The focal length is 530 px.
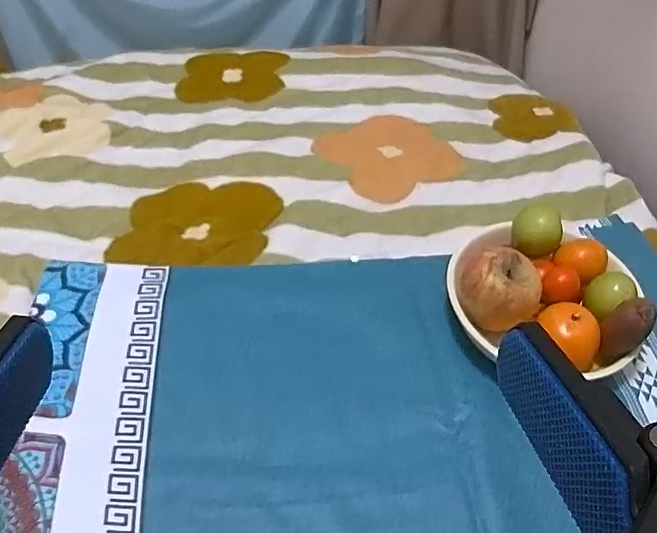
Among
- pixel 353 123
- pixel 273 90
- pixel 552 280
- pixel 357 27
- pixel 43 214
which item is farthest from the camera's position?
pixel 357 27

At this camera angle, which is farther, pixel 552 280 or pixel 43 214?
pixel 43 214

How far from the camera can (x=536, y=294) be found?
42.0 cm

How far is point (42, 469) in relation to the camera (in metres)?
0.333

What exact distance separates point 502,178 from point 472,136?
0.516 ft

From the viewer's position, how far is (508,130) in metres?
1.095

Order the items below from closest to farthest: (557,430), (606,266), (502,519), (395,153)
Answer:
(557,430), (502,519), (606,266), (395,153)

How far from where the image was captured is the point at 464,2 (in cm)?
149.2

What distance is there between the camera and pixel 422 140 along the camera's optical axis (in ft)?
3.461

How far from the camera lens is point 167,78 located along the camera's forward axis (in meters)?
1.196

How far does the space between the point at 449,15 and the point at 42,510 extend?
1647 millimetres

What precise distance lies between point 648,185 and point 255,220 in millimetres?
923

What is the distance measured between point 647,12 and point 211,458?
1.236 m

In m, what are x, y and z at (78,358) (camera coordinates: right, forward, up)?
(-0.207, 0.412, -0.085)

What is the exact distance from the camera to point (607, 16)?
1.105 metres

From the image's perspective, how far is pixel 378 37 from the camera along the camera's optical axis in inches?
60.20

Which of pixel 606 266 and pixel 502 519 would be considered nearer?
pixel 502 519

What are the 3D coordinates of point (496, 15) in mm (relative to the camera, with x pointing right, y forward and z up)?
(552, 1488, 765)

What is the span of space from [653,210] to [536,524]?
3.356 feet

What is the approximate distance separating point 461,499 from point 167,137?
0.909 meters

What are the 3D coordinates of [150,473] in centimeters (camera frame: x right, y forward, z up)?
(-12.2, 34.8, -15.4)

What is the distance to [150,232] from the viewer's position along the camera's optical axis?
824mm

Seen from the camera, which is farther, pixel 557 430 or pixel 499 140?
pixel 499 140
